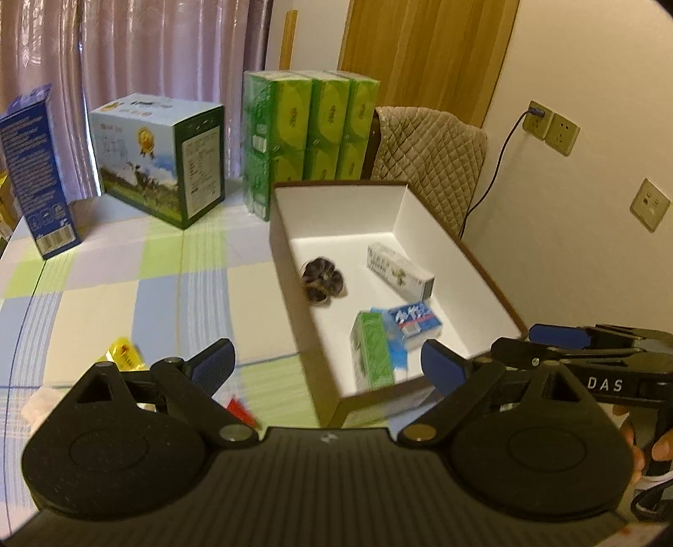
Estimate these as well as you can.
<question>Were the dark scrunchie @ (322, 279) and the yellow packet @ (124, 353) swapped, would the camera then see the dark scrunchie @ (322, 279) to the left or right of the yellow packet @ (124, 353)?</question>
<answer>Left</answer>
<question>Would the green-and-white carton @ (162, 160) be on the right or left hand side of a person looking over the camera's shoulder?</question>
<answer>Left</answer>
<question>If a robot mixed up left and right and fetched what it thought was the left one of the yellow packet @ (124, 353) and the dark scrunchie @ (322, 279) in this image, which would it bring, the yellow packet @ (124, 353) or the dark scrunchie @ (322, 279)?</question>
<answer>The dark scrunchie</answer>
